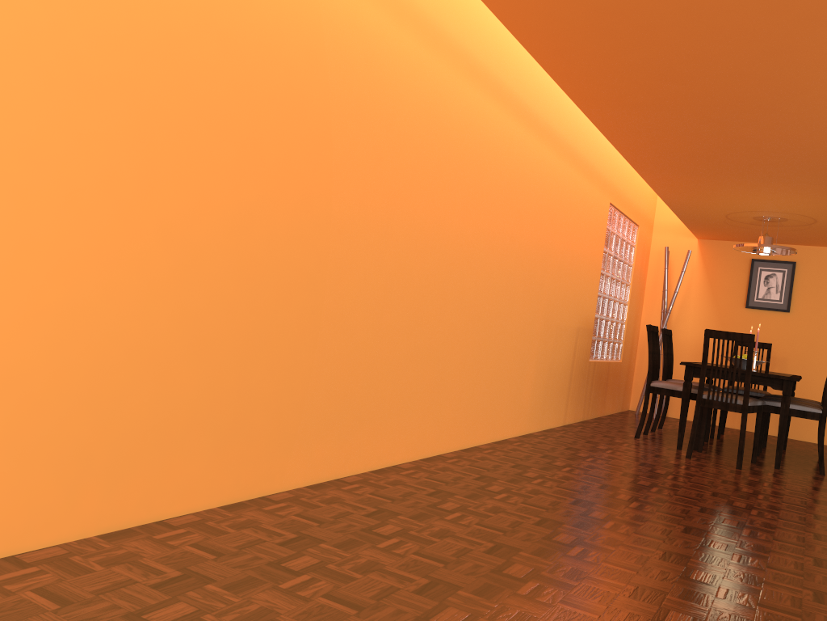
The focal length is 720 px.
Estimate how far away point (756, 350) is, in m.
4.767
